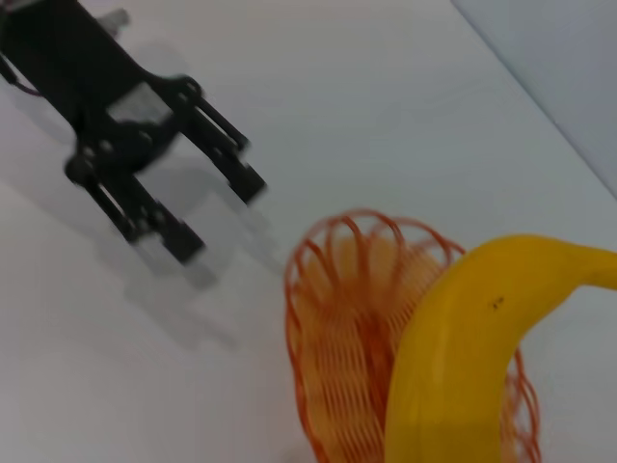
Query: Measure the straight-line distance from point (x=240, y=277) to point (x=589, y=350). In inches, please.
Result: ~9.0 in.
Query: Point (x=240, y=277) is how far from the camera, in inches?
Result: ~14.2 in.
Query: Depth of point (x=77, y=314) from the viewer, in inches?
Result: ~12.8 in.
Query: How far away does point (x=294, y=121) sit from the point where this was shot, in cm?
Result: ~46.5 cm.
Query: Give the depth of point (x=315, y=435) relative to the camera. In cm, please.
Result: ~30.1 cm.
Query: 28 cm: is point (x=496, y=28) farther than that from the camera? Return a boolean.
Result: True
